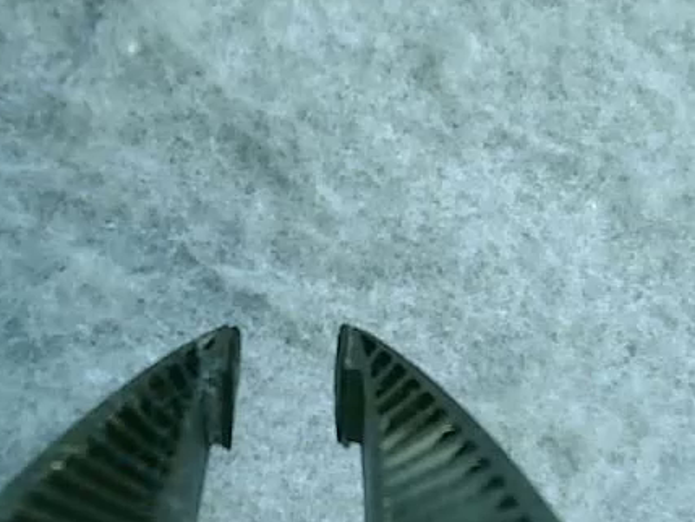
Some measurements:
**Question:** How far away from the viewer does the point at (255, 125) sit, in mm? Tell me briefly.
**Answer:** The point at (255, 125) lies at roughly 144 mm from the camera.

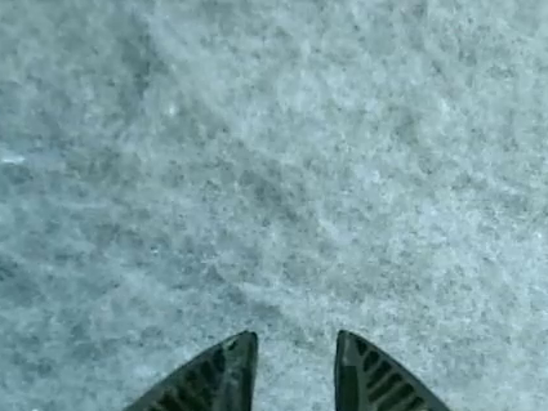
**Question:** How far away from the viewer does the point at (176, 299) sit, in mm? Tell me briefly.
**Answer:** The point at (176, 299) lies at roughly 136 mm from the camera.

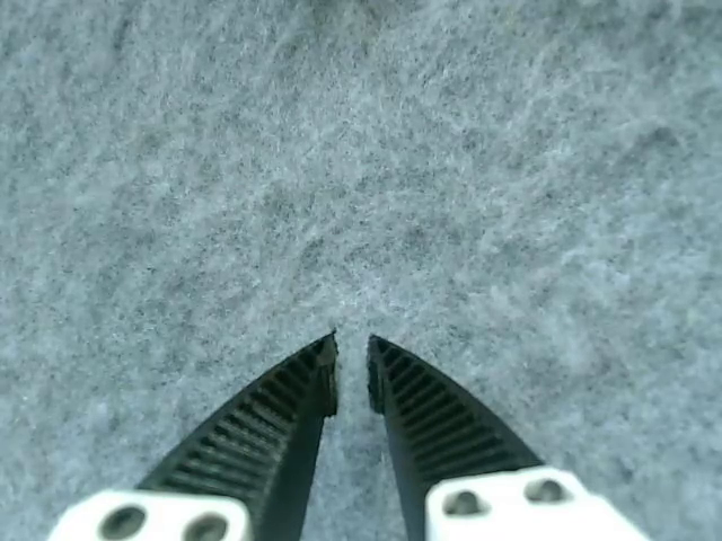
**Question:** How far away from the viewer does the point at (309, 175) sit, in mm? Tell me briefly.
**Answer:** The point at (309, 175) lies at roughly 143 mm from the camera.

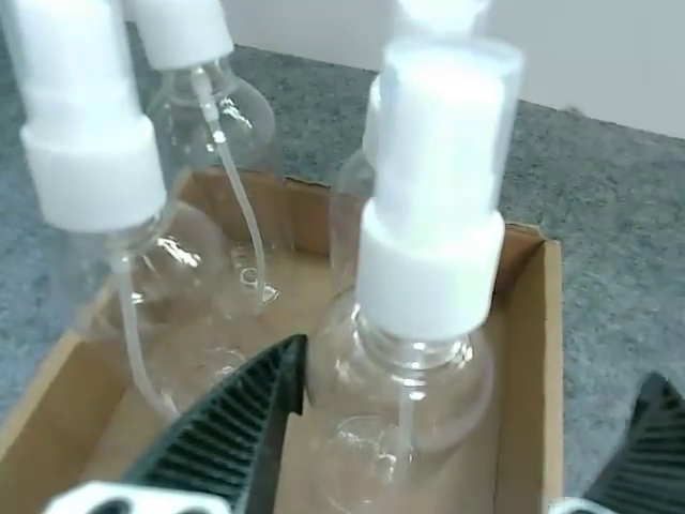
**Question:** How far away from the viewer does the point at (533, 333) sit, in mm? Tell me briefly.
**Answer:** The point at (533, 333) lies at roughly 170 mm from the camera.

